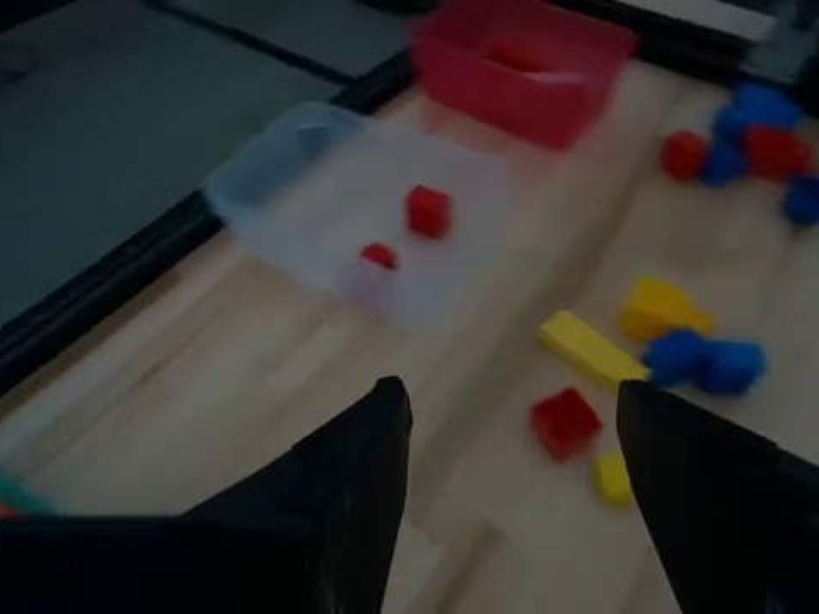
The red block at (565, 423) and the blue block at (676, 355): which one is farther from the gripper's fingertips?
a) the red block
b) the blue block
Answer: b) the blue block
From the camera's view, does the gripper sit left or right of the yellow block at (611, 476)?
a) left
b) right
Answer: a) left
